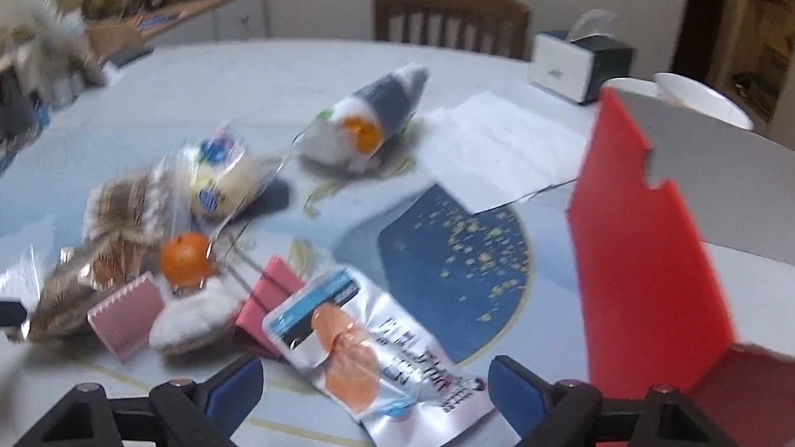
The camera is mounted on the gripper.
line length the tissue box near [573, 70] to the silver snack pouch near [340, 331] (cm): 44.4
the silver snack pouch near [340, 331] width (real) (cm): 5.9
